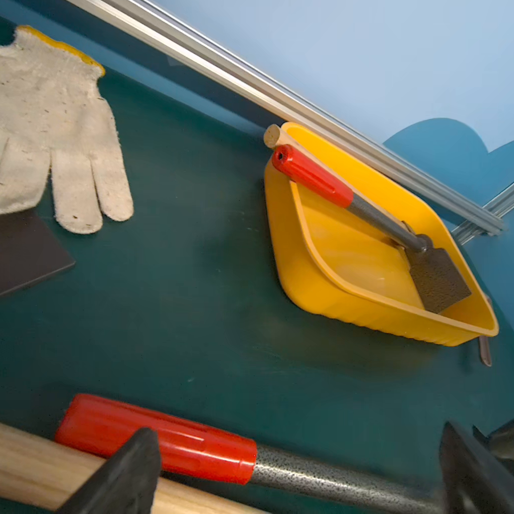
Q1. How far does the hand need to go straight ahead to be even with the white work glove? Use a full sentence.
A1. Along the tool axis, the white work glove sits beyond the tool tip by 8.4 in.

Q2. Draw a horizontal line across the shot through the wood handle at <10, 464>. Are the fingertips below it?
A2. No.

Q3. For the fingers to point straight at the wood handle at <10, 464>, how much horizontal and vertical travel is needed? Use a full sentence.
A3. In the wrist camera view, aligning the jaws with the wood handle at <10, 464> takes a move of 4.9 in to the left and 2.4 in down.

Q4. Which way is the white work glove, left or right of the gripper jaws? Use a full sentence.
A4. To center on the white work glove, the arm must translate left.

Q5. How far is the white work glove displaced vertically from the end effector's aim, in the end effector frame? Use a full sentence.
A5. Seen from the wrist camera, the white work glove sits off the gripper axis vertically, at 1.7 in up.

